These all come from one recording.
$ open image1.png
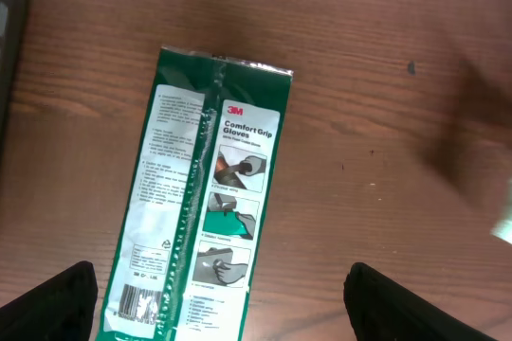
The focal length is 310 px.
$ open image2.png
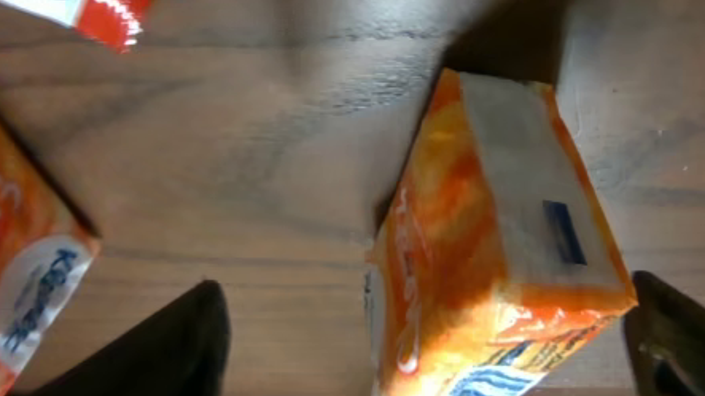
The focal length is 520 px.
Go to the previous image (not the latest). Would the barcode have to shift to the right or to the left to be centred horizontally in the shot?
right
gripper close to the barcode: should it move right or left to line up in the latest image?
right
